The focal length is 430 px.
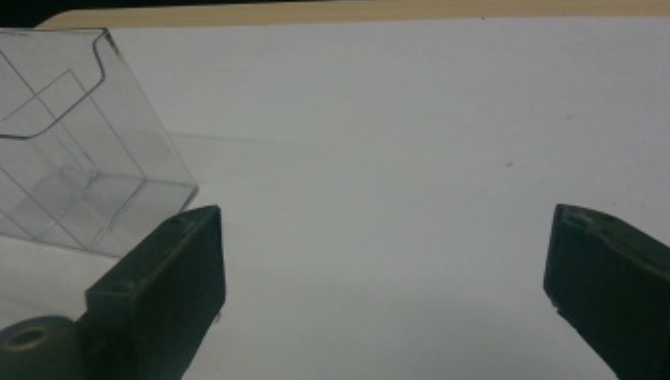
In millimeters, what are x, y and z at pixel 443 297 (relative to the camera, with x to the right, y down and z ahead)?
(48, 47, 185)

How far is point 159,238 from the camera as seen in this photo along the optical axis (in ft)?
0.27

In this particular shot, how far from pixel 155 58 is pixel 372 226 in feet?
1.00

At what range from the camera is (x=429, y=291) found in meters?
0.19

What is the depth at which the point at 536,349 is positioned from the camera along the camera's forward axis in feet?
0.53

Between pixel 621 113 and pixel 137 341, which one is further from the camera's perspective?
pixel 621 113

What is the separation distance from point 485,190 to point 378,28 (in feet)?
0.67

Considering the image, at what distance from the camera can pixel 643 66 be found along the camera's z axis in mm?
269

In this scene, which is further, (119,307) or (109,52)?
(109,52)

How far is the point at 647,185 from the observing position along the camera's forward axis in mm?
206

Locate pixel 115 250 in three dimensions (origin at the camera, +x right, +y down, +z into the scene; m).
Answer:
(-0.118, 0.033, 0.232)

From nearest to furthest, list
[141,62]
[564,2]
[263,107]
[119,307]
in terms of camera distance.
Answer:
[119,307] → [263,107] → [564,2] → [141,62]

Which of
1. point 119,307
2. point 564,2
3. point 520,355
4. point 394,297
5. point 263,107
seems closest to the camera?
point 119,307

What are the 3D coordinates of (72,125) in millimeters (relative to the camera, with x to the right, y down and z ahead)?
(-111, -27, 184)

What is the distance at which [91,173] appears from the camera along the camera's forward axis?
0.645ft

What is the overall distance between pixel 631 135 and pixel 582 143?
0.03 meters

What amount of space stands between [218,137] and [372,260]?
0.16 m

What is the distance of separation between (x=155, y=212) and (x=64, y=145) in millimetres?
66

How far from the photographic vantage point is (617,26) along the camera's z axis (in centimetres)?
30.4

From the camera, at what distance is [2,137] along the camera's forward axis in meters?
0.18

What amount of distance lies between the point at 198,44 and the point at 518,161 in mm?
319

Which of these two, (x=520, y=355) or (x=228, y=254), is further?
(x=228, y=254)

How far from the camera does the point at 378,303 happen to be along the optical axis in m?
0.19
